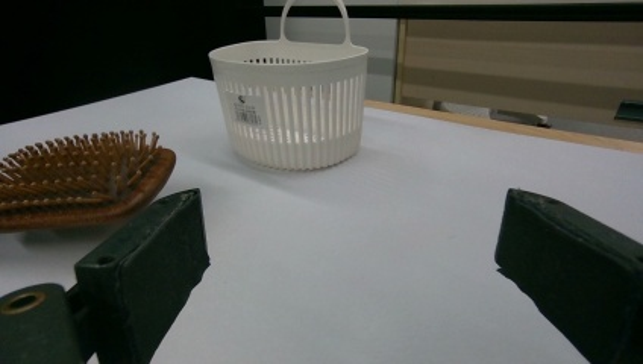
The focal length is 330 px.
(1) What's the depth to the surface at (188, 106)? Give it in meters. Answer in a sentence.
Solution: The surface at (188, 106) sits 0.510 meters from the camera.
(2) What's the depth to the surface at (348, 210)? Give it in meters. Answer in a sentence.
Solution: The surface at (348, 210) sits 0.261 meters from the camera.
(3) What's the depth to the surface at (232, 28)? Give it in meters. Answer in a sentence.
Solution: The surface at (232, 28) sits 1.497 meters from the camera.
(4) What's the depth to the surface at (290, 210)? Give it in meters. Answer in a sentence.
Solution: The surface at (290, 210) sits 0.264 meters from the camera.
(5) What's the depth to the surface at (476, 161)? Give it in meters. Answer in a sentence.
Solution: The surface at (476, 161) sits 0.323 meters from the camera.
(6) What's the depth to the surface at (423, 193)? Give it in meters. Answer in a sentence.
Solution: The surface at (423, 193) sits 0.277 meters from the camera.
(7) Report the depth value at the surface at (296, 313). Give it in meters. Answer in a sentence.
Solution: The surface at (296, 313) lies at roughly 0.179 meters from the camera.
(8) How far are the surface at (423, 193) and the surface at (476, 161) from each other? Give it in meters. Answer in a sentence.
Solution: The segment joining the surface at (423, 193) and the surface at (476, 161) has a length of 0.087 meters.
